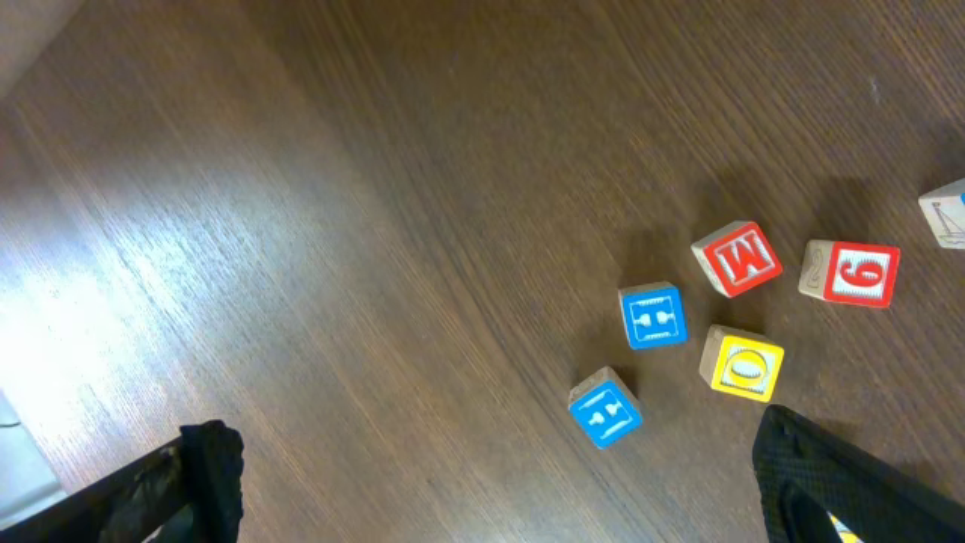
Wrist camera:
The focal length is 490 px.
Prompt: Could you tell me the width of the blue-faced cube at [652, 306]?
Options: 31 millimetres | 63 millimetres | 128 millimetres
Response: 31 millimetres

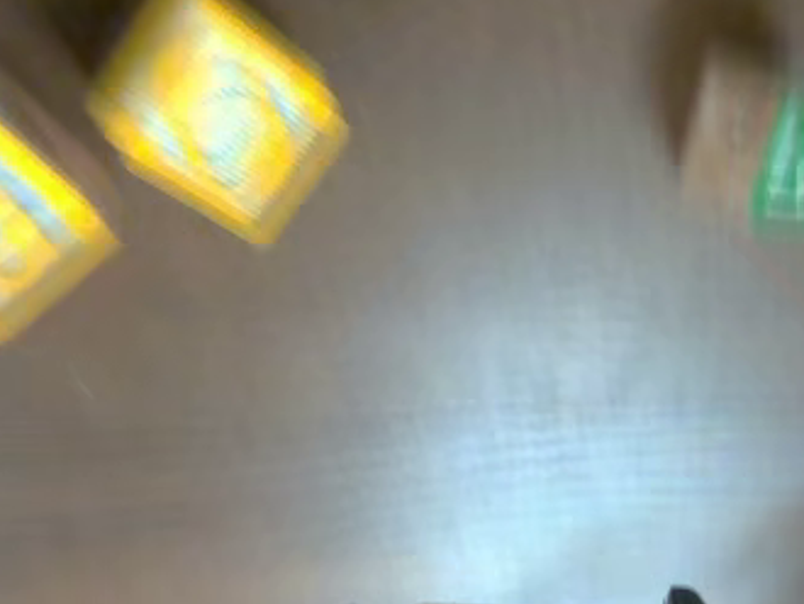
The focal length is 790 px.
Prompt: Could you tell me the width of the cube at [215, 105]?
Options: 34 millimetres | 10 millimetres | 19 millimetres
Response: 34 millimetres

